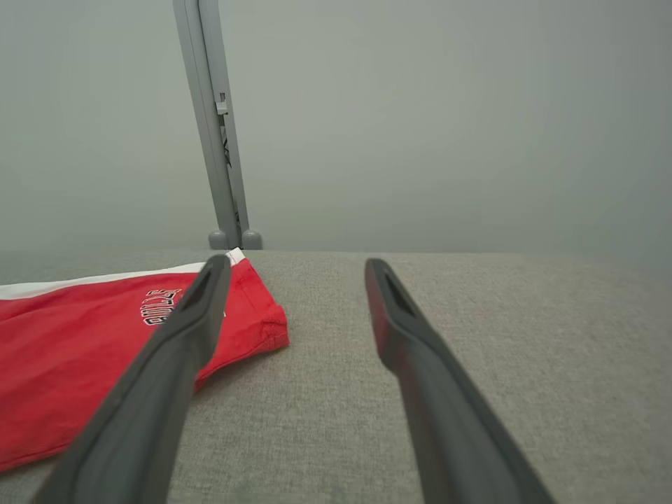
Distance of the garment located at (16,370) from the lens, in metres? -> around 0.183 m
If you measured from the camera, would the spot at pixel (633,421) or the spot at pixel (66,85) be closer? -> the spot at pixel (633,421)
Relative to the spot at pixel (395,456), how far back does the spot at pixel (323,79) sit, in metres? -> around 0.338 m
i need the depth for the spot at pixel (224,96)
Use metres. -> around 0.545 m
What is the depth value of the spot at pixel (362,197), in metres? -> around 0.631 m
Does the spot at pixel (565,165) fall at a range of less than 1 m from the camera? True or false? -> true
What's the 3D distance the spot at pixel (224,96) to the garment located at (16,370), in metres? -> around 0.491 m
